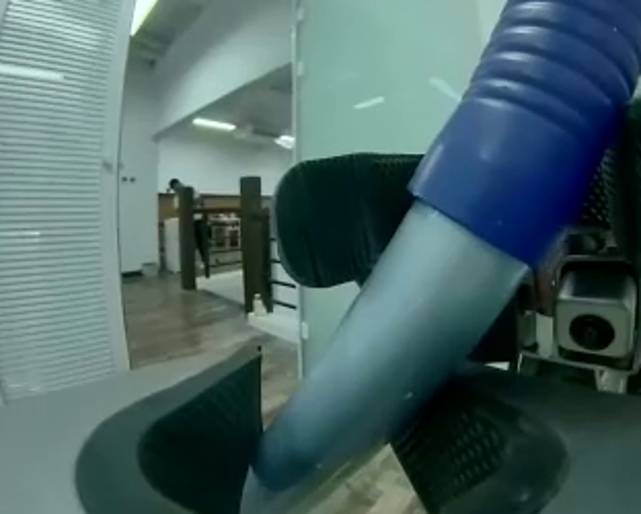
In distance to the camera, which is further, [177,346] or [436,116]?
[177,346]

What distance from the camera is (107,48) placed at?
0.783 m

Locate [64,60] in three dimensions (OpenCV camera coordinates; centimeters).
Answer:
(-83.8, -59.2, 69.6)

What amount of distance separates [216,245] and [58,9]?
397.6 cm

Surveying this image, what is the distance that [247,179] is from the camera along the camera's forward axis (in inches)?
105.94

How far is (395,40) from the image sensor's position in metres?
1.076

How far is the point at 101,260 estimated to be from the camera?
910 millimetres

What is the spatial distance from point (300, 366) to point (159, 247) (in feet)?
12.985

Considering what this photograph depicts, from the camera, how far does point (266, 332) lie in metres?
2.541

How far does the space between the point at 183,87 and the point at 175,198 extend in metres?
1.886

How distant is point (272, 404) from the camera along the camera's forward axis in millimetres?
1589

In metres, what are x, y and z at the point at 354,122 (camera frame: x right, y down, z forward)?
(0.156, -0.601, 1.297)

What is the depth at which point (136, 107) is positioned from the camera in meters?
4.034

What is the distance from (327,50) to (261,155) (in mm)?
4132

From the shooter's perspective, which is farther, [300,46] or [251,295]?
[251,295]

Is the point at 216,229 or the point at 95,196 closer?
the point at 95,196

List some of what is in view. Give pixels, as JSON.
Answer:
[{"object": "ribbed blue grip", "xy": [557, 60]}, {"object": "grey shaft", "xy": [360, 346]}]

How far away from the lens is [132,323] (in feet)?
8.590
